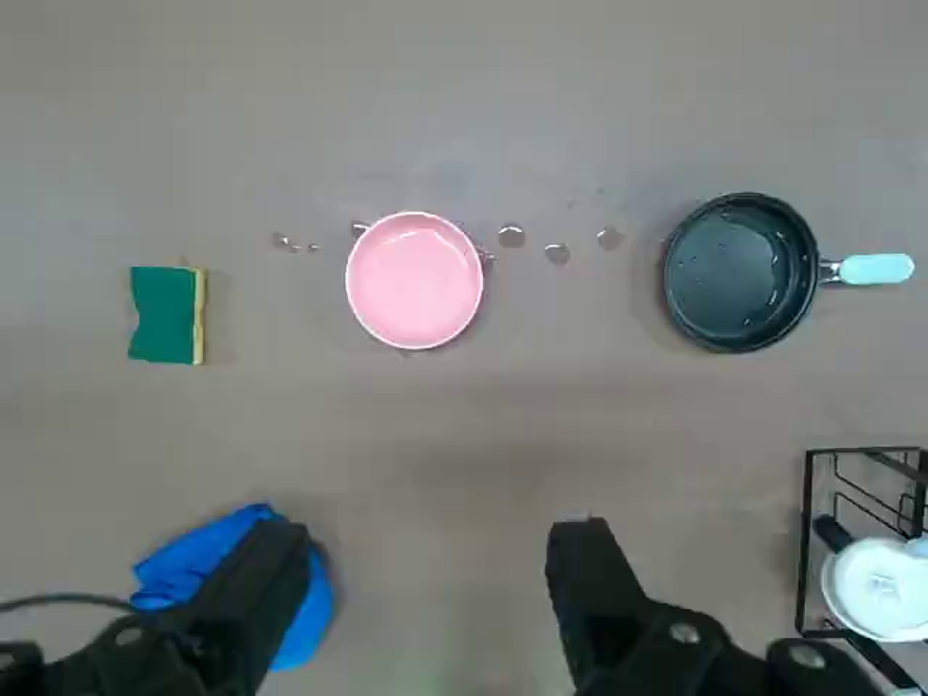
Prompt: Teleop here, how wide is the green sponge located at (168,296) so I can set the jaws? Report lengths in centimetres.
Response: 6.7 centimetres.

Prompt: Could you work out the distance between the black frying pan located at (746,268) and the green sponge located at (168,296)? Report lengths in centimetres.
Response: 61.9 centimetres.

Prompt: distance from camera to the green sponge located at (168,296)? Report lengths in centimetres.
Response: 59.6 centimetres.

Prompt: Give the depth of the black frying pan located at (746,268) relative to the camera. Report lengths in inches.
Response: 23.6 inches.

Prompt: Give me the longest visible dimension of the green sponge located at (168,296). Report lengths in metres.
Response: 0.102 metres.

